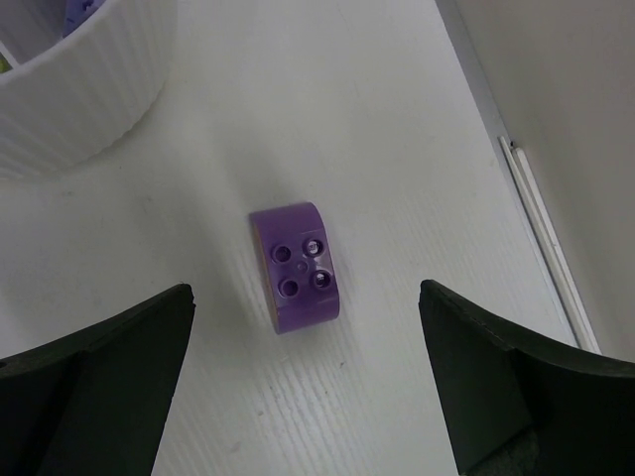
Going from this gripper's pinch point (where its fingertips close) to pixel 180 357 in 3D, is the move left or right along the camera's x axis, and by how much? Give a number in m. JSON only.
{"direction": "left", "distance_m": 0.043}

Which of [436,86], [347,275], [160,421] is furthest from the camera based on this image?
[436,86]

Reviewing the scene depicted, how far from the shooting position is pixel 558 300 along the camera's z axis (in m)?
0.26

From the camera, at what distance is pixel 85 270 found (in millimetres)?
177

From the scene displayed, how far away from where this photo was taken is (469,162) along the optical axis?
239mm

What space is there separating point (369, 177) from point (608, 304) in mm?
192

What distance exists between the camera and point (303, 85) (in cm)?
21.2

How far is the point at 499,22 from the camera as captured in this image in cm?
25.1

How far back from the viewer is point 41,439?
69 mm

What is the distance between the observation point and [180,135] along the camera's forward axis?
0.19 m

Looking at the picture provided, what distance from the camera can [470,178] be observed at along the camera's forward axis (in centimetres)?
23.8

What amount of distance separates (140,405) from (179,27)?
17.9cm

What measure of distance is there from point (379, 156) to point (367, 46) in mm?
65

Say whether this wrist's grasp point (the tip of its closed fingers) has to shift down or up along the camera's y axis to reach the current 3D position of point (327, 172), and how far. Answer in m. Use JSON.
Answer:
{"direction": "up", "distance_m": 0.057}

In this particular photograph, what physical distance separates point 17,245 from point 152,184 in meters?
0.06

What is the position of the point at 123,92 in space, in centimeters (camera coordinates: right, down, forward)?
(-6.7, -5.1, 13.3)

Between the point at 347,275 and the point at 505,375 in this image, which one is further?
the point at 347,275

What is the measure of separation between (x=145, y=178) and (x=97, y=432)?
0.13 meters

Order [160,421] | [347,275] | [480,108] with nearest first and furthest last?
[160,421] → [347,275] → [480,108]

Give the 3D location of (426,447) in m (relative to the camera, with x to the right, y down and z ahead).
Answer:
(0.060, 0.117, 0.219)

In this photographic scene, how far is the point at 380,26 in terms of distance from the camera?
8.97 inches

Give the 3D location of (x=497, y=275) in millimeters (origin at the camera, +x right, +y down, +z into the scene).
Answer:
(110, 21, 240)

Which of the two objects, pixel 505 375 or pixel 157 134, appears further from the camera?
pixel 157 134

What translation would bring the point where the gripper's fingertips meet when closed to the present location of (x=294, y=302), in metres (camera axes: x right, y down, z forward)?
(-0.006, 0.009, 0.032)

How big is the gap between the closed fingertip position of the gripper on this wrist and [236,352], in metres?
0.07

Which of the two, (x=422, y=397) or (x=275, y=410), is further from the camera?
(x=422, y=397)
